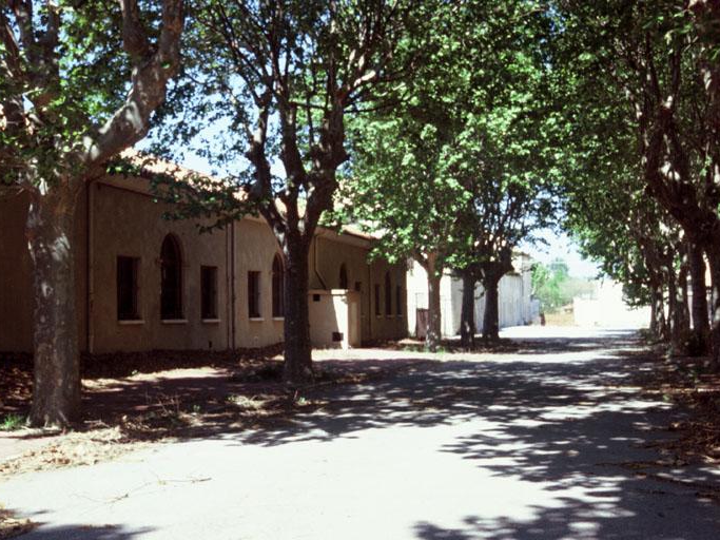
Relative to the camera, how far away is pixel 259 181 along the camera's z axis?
1677 cm

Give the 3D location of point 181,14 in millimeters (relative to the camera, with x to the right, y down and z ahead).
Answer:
(-2171, -3116, 10558)

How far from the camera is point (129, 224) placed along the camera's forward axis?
843 inches

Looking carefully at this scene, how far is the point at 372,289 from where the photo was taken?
40621mm

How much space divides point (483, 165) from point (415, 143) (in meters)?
9.15

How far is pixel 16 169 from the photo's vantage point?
36.0ft

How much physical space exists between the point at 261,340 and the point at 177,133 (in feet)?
40.9

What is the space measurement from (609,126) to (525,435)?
9.95 metres

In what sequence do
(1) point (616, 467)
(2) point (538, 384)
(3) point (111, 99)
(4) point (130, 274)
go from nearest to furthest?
(1) point (616, 467) → (3) point (111, 99) → (2) point (538, 384) → (4) point (130, 274)

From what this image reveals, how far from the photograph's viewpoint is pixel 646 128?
16.5 metres

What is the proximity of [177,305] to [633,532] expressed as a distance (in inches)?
784

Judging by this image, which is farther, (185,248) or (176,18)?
(185,248)

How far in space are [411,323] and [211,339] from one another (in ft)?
75.8

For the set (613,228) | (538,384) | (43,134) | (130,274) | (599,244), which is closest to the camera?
(43,134)

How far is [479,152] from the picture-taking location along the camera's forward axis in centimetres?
2706

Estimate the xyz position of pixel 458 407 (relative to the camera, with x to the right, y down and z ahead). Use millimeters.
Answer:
(1477, 2073, 12987)

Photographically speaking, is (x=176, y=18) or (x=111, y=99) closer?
(x=176, y=18)

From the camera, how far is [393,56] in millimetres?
16617

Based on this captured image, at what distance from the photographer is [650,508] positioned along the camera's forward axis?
19.5ft

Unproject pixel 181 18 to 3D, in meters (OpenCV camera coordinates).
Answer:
(-2.18, -3.07, 10.59)

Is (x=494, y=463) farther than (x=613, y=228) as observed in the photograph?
No

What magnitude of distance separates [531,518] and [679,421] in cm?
595

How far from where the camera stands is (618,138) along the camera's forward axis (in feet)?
60.8
